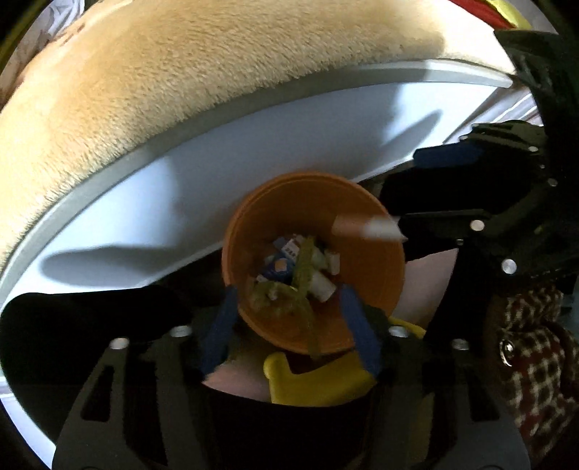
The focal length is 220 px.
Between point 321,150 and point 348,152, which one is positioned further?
point 348,152

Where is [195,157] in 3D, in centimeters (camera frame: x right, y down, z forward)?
(-7.7, -6.2, 15.9)

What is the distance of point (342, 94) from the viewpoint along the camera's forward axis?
162 millimetres

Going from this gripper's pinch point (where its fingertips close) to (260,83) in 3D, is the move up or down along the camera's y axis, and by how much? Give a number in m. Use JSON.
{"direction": "up", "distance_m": 0.110}

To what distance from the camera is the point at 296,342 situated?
9.97 inches

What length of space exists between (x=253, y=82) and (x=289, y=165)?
17.2 centimetres

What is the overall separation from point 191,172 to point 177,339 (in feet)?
0.487

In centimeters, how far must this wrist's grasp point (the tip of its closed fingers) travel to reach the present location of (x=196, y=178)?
13.5

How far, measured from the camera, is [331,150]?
0.880 ft

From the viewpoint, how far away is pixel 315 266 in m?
0.458

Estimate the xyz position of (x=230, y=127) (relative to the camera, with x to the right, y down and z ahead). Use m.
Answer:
(-0.045, -0.079, 0.146)

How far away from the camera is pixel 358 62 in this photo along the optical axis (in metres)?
0.099

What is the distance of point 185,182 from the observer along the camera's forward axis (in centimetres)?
18.3

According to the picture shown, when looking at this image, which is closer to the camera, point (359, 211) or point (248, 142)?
point (248, 142)

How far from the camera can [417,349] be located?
6.1 cm

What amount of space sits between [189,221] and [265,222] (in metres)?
0.124

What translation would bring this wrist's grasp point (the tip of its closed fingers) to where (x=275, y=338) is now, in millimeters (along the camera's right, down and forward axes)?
(-18, 86, 110)

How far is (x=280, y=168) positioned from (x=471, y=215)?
0.695ft

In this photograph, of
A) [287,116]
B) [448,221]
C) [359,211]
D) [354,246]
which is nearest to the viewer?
[448,221]

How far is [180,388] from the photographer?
0.047 meters

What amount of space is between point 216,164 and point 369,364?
185mm

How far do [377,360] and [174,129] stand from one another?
0.137 meters

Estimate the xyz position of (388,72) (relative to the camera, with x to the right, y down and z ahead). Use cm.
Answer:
(7.3, -12.3, 12.3)

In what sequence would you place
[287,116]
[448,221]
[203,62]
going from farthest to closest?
[287,116], [448,221], [203,62]

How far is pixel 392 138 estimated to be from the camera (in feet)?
1.049

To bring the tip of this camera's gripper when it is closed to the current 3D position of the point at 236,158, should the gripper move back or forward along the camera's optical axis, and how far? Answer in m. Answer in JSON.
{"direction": "forward", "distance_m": 0.061}

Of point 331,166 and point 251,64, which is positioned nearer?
point 251,64
